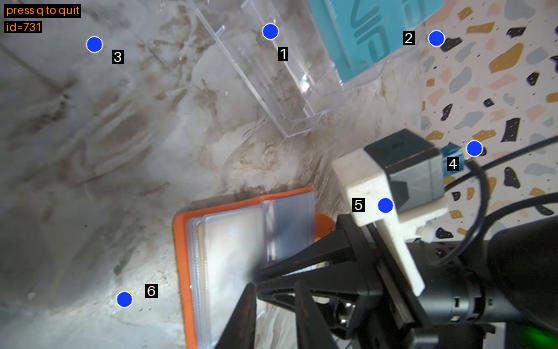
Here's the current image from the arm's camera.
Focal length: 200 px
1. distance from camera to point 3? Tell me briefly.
From the viewpoint of this photo, point 3 is 0.104m away.
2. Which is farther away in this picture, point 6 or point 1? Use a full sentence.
Of the two, point 6 and point 1, the farther is point 1.
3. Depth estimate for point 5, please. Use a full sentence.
Seen from the camera, point 5 lies at a depth of 0.099m.
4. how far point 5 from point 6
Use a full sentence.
The direct distance between point 5 and point 6 works out to 0.159m.
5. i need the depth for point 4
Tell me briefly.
The image puts point 4 at a depth of 0.522m.
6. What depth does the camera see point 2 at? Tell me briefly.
The camera sees point 2 at a depth of 0.553m.
